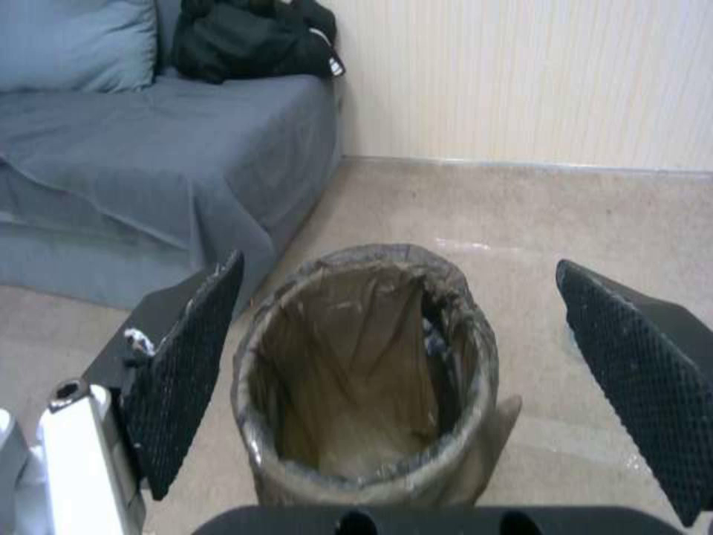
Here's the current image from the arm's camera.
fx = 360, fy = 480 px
camera to the point at [128, 204] distance pls
In centimetres, please. Around 66.3 cm.
What is the depth value of the point at [417, 92] in centimetres? Around 118.2 cm.
Estimate the camera's range to the point at [159, 139]. In centimetres, please. Around 73.6 cm.
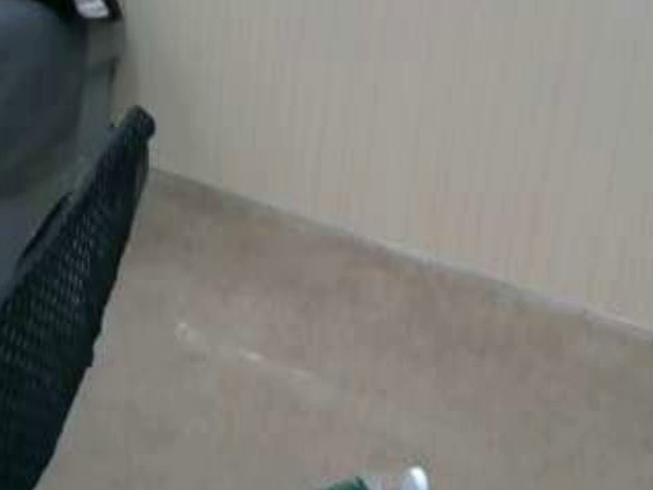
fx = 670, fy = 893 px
camera to the point at [421, 174] distance pls
In centimetres, please. Around 125.6 cm.
What is the depth value of the point at [392, 303] in centimetres? Around 116.0 cm.
Estimate the camera's range to the point at [634, 485]. In centimetres, please. Around 87.7 cm.
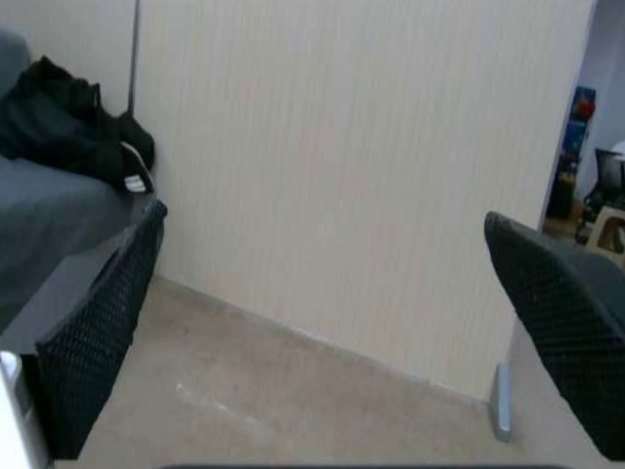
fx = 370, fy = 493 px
camera to the point at [226, 48] distance pls
In centimetres, please. Around 113.6 cm.
What is the depth value of the point at [237, 166] in centimetres? Around 118.3 cm.
Estimate the camera's range to the point at [372, 226]. In centimetres, please. Around 112.1 cm.
